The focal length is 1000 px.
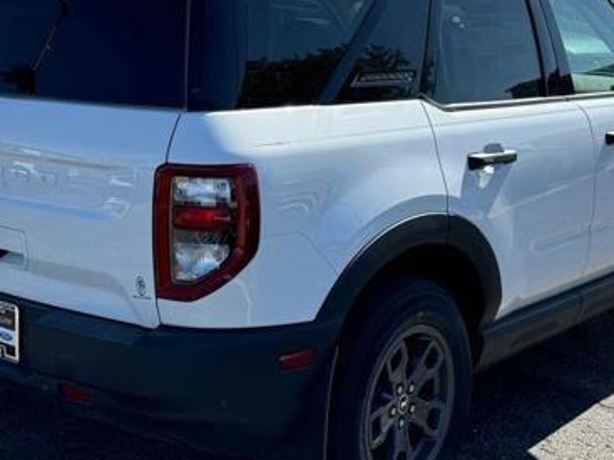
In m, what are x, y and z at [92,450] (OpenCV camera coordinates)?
(-0.82, 0.85, 3.86)

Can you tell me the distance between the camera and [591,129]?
13.3 ft

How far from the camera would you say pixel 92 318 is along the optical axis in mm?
2877

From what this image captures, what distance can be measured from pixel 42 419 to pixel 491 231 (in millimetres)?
1980

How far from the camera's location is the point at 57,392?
296 cm

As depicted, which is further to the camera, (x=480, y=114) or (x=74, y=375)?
(x=480, y=114)

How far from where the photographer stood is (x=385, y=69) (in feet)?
10.5

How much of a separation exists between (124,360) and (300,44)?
105 cm

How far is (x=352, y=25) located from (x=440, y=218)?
67cm

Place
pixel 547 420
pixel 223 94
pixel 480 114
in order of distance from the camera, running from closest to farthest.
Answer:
pixel 223 94
pixel 480 114
pixel 547 420

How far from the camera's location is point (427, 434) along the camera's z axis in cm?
347

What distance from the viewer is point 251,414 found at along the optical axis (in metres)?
2.78

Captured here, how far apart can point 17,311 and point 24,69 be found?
76 cm

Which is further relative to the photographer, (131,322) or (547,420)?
(547,420)

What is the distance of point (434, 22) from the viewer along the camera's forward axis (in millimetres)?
3411

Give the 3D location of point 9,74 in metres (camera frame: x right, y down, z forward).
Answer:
(-0.94, -0.49, 3.15)

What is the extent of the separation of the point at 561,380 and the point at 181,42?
2781 millimetres

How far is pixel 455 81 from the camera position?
3.50m

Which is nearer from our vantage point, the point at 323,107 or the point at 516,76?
the point at 323,107

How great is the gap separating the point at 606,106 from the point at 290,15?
6.03 ft

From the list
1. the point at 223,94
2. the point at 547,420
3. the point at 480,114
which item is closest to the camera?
the point at 223,94

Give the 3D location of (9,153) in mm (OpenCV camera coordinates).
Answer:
(-898, -232, 3000)

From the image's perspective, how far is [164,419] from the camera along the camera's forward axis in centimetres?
278
